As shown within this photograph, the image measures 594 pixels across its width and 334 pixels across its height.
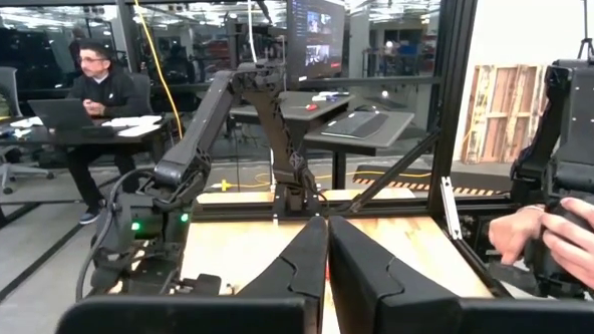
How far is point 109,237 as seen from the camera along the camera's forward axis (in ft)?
1.368

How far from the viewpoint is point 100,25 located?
10.922ft

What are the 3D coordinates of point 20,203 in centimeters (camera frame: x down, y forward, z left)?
(31.8, 279.9, 243.3)

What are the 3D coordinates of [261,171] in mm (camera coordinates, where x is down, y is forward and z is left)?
(43, 3373, 370)

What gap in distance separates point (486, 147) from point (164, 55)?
363.0cm

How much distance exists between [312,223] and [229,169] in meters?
3.434

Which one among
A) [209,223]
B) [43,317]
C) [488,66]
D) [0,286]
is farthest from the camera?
[488,66]

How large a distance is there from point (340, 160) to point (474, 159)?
9.354 feet

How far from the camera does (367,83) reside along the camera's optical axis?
359.7cm

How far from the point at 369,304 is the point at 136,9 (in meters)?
3.894

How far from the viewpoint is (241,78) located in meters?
0.586

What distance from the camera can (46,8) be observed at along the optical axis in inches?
128.89

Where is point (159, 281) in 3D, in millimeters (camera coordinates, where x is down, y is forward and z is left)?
(153, 427, 184)

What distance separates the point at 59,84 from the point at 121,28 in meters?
0.946

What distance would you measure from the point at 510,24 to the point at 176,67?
343.4 centimetres

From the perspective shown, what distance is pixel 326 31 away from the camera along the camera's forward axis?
1.612 metres

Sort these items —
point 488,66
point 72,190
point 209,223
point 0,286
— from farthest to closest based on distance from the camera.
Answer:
point 488,66 > point 72,190 > point 0,286 > point 209,223

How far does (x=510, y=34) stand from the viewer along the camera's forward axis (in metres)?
3.254

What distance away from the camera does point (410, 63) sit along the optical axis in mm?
3563

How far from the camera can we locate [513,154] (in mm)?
3572

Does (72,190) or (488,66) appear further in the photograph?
(488,66)

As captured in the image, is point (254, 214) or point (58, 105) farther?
point (58, 105)

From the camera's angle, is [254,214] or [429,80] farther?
[429,80]
